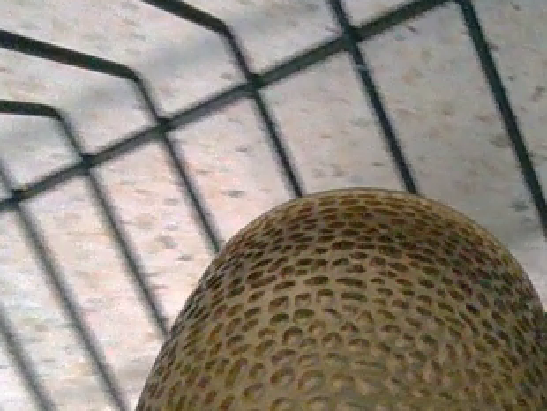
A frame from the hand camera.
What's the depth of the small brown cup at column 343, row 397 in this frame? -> 7.5 cm
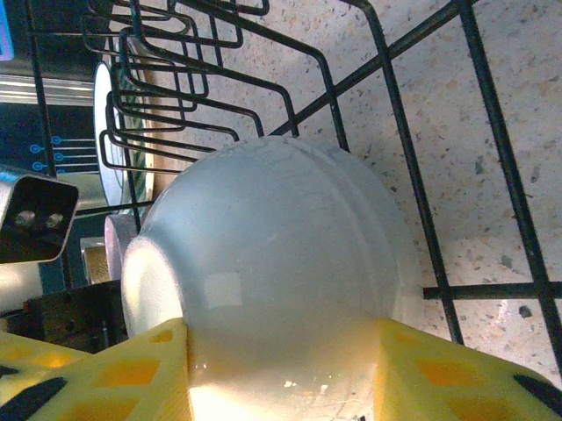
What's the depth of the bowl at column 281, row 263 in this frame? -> 8.4 cm
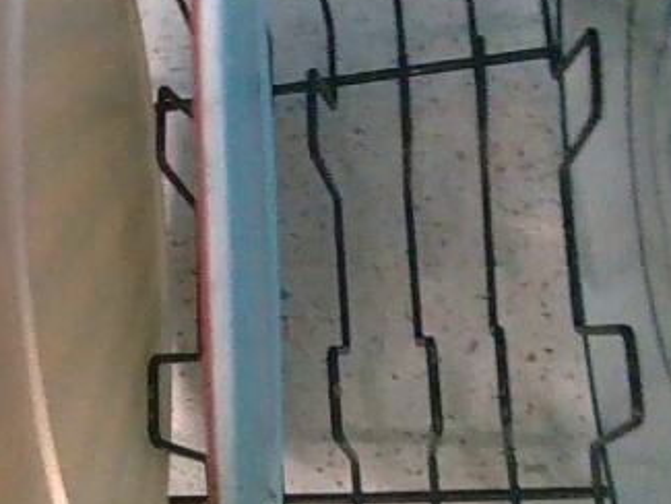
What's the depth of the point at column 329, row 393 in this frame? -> 30.2 cm
